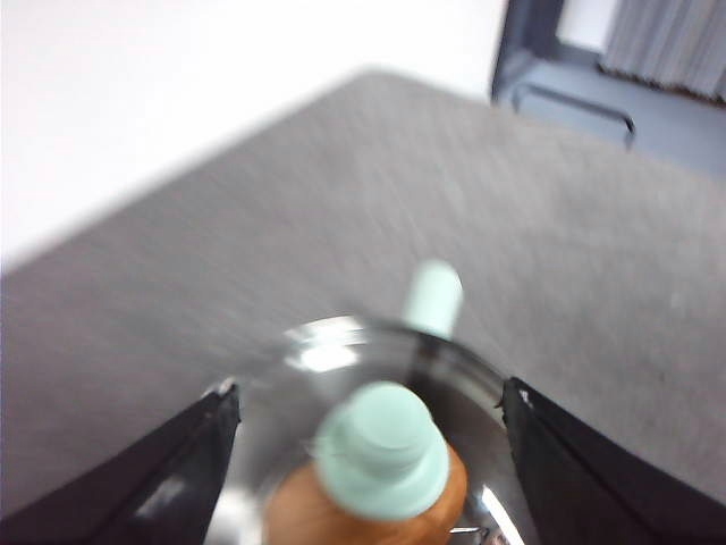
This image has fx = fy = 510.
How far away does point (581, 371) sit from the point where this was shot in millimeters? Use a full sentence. In this image, the depth of point (581, 371) is roughly 436 millimeters.
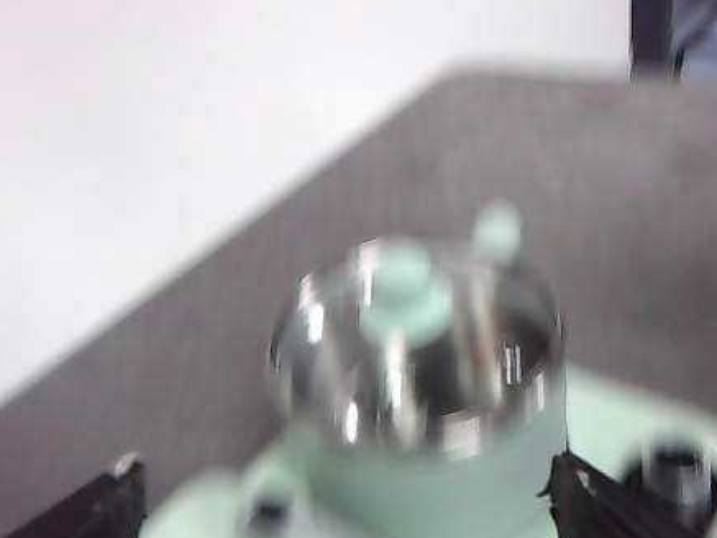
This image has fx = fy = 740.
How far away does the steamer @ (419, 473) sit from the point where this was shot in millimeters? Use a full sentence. In this image, the depth of the steamer @ (419, 473) is roughly 345 millimeters.
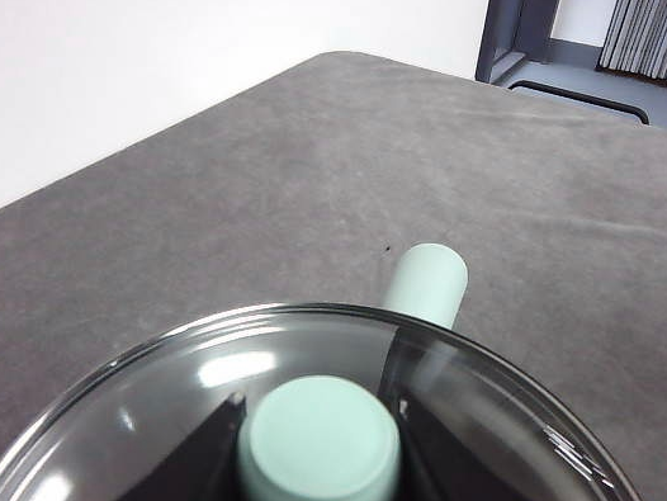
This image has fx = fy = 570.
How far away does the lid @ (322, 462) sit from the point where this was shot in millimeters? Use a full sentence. In this image, the depth of the lid @ (322, 462) is roughly 91 millimeters.
